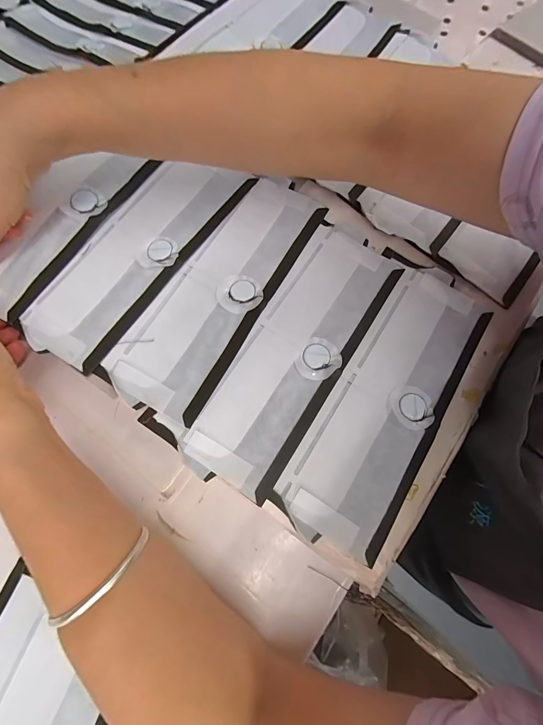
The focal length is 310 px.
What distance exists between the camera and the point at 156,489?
244mm

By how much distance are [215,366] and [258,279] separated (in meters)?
0.085

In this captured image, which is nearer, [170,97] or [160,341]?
[170,97]

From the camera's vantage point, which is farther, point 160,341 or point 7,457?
point 160,341

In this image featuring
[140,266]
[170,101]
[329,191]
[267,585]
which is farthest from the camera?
[329,191]

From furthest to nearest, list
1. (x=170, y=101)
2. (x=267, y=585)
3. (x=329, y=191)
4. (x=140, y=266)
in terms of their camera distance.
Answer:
(x=329, y=191), (x=140, y=266), (x=267, y=585), (x=170, y=101)

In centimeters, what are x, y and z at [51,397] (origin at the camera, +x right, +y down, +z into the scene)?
(-18.2, 2.9, 25.8)

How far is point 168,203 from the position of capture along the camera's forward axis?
0.280 meters

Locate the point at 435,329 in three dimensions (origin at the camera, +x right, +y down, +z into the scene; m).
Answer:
(0.140, -0.028, 0.266)

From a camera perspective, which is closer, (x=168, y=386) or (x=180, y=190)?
(x=168, y=386)

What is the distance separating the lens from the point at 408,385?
0.251 metres

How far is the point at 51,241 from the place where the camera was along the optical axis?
25.7cm

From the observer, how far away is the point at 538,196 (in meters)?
0.187

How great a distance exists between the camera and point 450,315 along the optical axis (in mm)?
270

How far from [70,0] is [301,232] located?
39.4 centimetres

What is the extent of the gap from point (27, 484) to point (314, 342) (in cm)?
20.8

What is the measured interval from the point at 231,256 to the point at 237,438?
0.156 m

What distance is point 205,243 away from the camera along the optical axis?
276 millimetres

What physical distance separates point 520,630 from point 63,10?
0.686m

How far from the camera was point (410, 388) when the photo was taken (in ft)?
0.820

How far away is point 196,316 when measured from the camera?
0.841ft

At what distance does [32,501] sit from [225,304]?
0.179 meters

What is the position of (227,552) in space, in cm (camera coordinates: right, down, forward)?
(-3.4, 14.6, 23.6)
